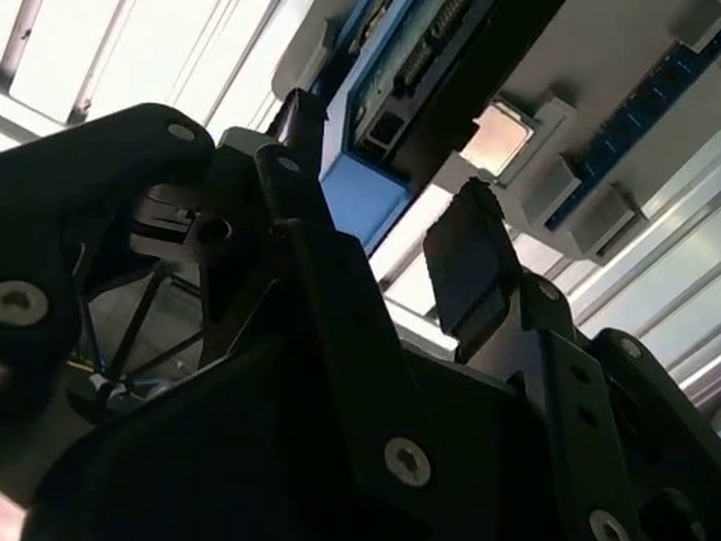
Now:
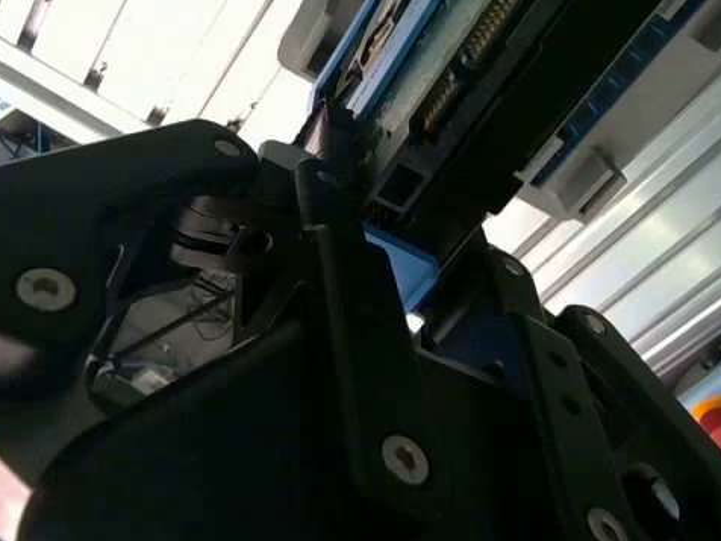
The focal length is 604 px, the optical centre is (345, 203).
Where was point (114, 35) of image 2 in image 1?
[95, 72]
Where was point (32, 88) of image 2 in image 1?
[11, 130]
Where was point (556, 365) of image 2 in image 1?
on the gripper
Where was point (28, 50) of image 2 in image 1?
[5, 91]
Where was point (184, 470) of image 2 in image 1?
on the gripper
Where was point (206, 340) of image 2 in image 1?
hidden
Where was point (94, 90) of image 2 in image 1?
hidden
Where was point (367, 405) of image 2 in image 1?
on the gripper
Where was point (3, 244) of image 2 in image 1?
on the gripper
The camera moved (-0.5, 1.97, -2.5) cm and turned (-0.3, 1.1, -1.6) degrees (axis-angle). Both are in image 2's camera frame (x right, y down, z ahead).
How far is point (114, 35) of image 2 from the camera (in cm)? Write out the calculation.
Same point in image 1: (95, 72)
Lens distortion: small
Without the rotation = (95, 72) rotated by (0.3, -1.1, 1.6) degrees = (85, 60)
Parallax in x = 85 - 114 = -29 px
Pixels from centre = 85 - 345 = -260 px
Depth = (focal length * move right - pixels from centre * move ahead) / parallax = (604 * (-0.5) - (-260) * (-2.5)) / (-29) = (-302 - 650) / (-29) = -952 / (-29) = 32.8 cm
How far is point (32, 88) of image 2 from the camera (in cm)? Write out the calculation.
Same point in image 1: (11, 130)
Lens distortion: small
Without the rotation = (11, 130) rotated by (0.3, -1.1, 1.6) degrees = (-2, 116)
Parallax in x = -2 - 32 = -34 px
Pixels from centre = -2 - 345 = -347 px
Depth = (focal length * move right - pixels from centre * move ahead) / parallax = (604 * (-0.5) - (-347) * (-2.5)) / (-34) = (-302 - 867.5) / (-34) = -1169.5 / (-34) = 34.4 cm
